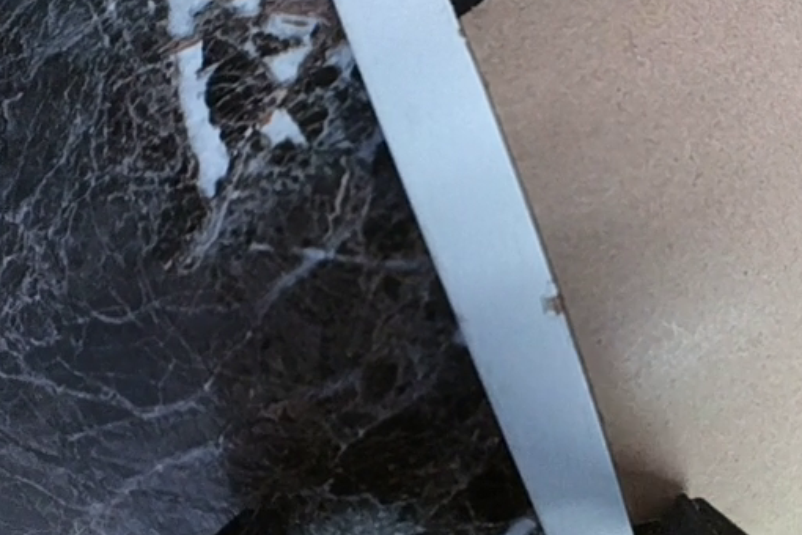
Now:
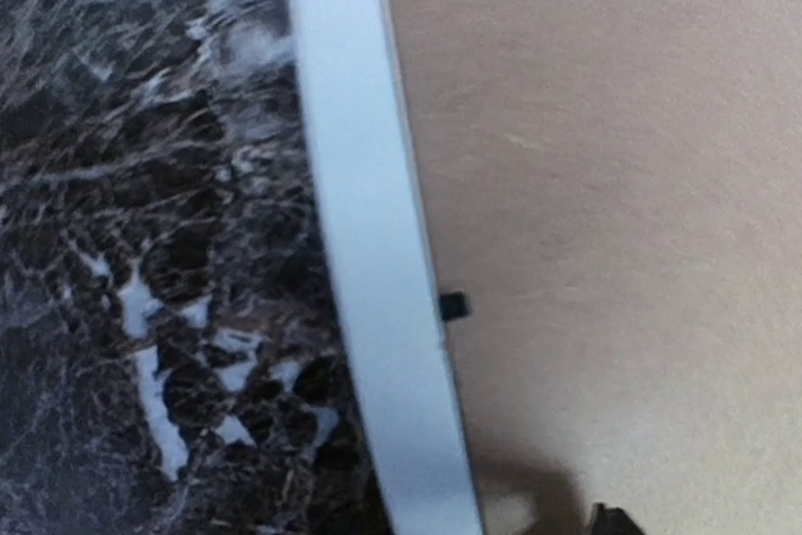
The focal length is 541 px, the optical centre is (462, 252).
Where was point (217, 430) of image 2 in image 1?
[263, 128]
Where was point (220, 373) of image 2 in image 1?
[271, 62]
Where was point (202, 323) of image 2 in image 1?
[253, 11]
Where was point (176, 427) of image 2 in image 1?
[218, 129]
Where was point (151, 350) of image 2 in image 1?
[196, 46]
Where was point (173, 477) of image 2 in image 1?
[210, 192]
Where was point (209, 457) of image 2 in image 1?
[253, 162]
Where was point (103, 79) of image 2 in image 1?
out of view
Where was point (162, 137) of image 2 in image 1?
out of view
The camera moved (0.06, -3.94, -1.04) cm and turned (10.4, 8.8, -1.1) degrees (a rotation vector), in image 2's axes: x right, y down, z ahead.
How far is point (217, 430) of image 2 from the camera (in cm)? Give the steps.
Same point in image 1: (263, 128)
Lens distortion: too large to triangulate
Depth: about 9.0 cm
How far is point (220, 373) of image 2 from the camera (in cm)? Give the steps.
Same point in image 1: (271, 62)
Lens distortion: too large to triangulate
Depth: about 9.1 cm
